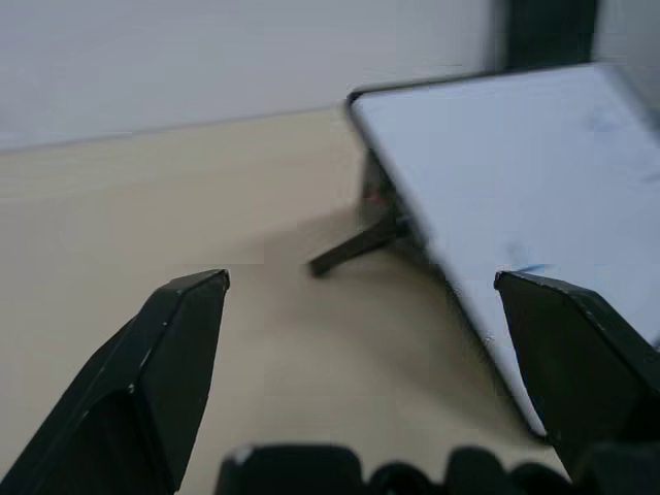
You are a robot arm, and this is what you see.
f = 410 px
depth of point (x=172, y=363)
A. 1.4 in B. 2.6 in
B
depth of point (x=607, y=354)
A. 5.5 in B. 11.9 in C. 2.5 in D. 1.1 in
C
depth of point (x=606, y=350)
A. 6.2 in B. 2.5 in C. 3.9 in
B
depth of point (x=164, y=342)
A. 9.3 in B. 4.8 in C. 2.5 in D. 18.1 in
C
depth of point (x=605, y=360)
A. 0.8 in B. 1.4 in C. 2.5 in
C
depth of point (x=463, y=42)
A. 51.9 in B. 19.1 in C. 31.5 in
C
